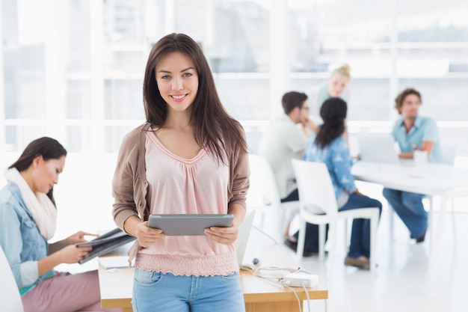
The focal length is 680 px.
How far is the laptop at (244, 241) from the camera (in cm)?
264.5
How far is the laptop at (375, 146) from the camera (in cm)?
569.9
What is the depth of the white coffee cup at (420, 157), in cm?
547.3
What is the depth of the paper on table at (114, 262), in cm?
279.8
